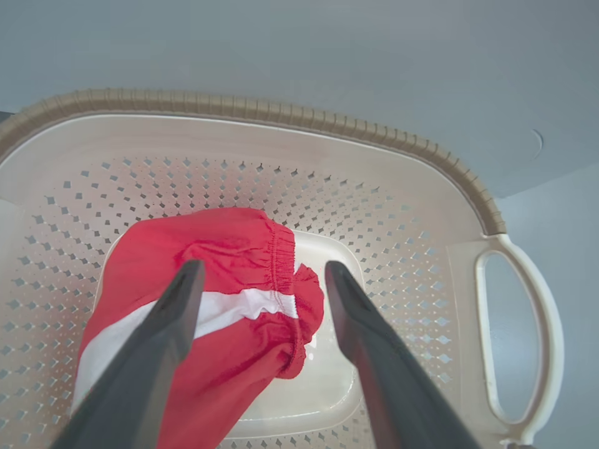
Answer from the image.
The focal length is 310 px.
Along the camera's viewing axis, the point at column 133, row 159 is 17 cm out.
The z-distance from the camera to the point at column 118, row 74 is 17 cm.
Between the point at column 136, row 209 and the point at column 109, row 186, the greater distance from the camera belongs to the point at column 136, row 209.
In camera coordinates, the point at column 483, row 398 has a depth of 16 cm.
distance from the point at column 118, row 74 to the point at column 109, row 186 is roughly 7 cm
